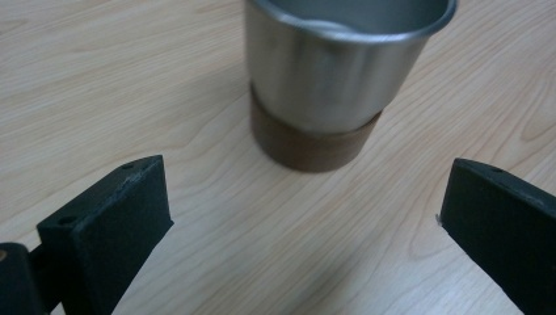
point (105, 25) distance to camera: 8 inches
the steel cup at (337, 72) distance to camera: 4 inches
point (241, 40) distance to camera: 8 inches
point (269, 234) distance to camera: 5 inches
